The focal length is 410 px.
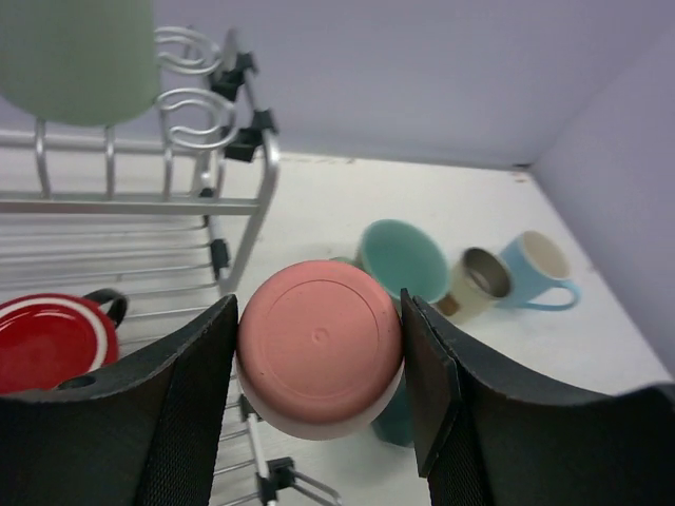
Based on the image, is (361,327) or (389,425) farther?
(389,425)

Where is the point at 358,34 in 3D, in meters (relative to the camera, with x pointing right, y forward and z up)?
(0.019, 0.542, 0.294)

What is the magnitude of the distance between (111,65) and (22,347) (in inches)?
6.54

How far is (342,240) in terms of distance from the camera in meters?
0.56

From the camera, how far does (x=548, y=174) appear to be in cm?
90.8

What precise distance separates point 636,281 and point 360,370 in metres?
0.82

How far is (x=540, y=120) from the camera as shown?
0.81 meters

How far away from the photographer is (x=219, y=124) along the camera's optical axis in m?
0.24

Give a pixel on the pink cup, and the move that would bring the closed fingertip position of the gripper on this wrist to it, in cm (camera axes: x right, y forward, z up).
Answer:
(320,347), offset (0.1, -1.7, -0.5)

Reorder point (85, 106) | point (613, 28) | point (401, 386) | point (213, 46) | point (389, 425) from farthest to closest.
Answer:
point (613, 28) > point (389, 425) > point (401, 386) > point (213, 46) > point (85, 106)

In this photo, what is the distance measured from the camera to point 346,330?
0.14 meters

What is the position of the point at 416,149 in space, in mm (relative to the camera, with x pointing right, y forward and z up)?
(135, 769, 200)

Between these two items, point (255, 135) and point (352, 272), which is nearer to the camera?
point (352, 272)

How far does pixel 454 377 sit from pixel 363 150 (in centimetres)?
67.7

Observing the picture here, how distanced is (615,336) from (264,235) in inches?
23.23

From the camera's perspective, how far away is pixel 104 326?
259 millimetres

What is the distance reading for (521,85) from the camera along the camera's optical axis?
28.12 inches

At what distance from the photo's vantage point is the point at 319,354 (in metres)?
0.13
